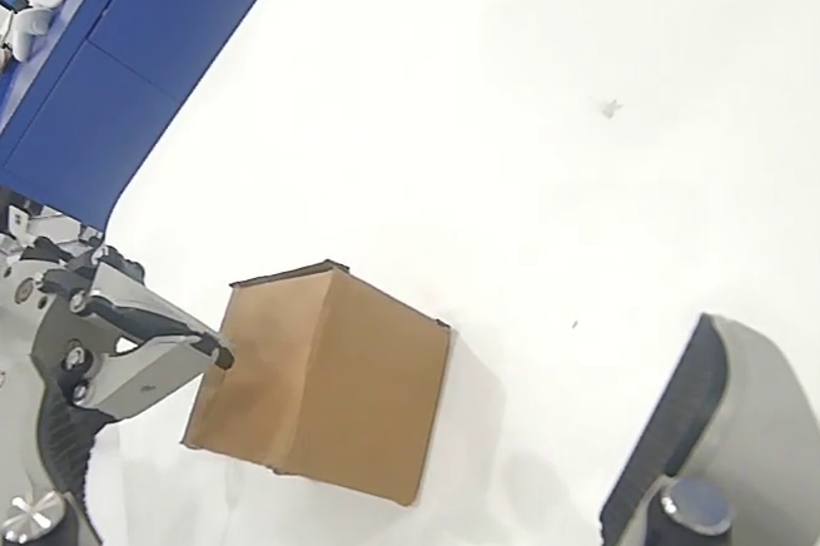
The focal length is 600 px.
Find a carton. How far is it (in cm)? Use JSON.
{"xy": [331, 383], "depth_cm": 23.6}
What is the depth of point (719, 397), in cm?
8.1
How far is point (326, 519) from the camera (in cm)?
29.6
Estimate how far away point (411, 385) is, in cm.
26.3
